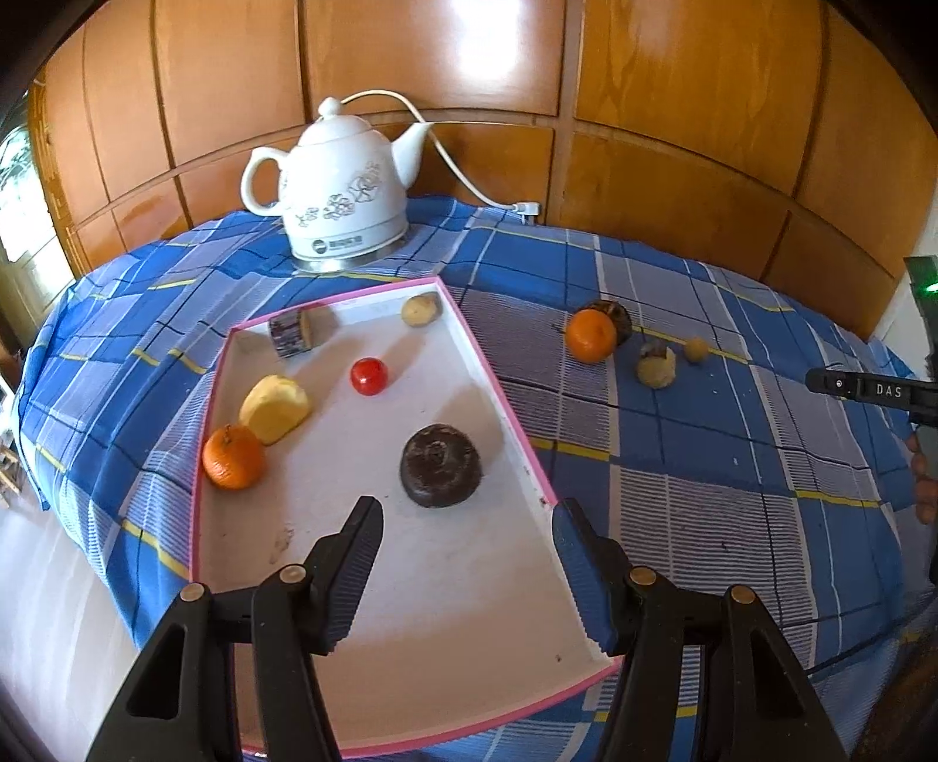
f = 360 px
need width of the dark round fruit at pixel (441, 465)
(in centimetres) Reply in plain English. The real width of the dark round fruit at pixel (441, 465) is roughly 4.2 cm.
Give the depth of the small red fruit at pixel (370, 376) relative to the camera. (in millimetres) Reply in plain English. The small red fruit at pixel (370, 376) is at a depth of 228 mm.
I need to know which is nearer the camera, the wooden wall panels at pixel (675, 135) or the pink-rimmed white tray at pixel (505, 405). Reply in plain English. In the depth comparison of the wooden wall panels at pixel (675, 135) and the pink-rimmed white tray at pixel (505, 405), the closer one is the pink-rimmed white tray.
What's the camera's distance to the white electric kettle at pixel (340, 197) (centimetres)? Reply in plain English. The range from the camera to the white electric kettle at pixel (340, 197) is 30.4 cm.
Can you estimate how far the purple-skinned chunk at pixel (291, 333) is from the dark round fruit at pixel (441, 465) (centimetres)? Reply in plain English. distance from the dark round fruit at pixel (441, 465) to the purple-skinned chunk at pixel (291, 333) is roughly 16.1 cm
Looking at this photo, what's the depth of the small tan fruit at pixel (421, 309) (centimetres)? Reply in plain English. In this image, the depth of the small tan fruit at pixel (421, 309) is roughly 27.5 cm.
